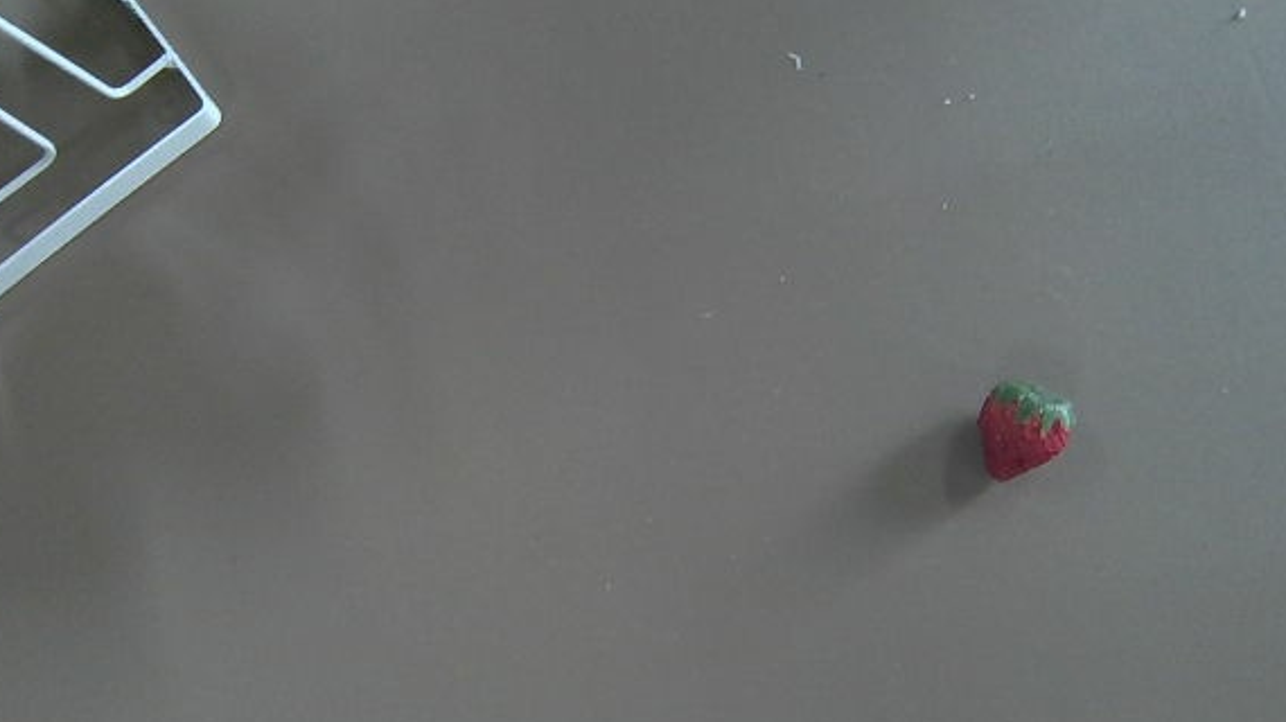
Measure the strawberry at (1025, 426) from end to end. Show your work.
Real size ≈ 3.1 cm
Edges: (1025, 384), (1025, 470)
Apparent size = 470 − 384 = 86 px
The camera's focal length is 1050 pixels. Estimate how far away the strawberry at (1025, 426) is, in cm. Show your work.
Depth = focal length × real size / apparent size = 1050 × 3.1 / 86 = 37.8 cm
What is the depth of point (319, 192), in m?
0.406
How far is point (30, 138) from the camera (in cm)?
40.4
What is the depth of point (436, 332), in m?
0.402
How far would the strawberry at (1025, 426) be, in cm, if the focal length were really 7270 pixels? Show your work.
Depth = focal length × real size / apparent size = 7270 × 3.1 / 86 = 262.1 cm
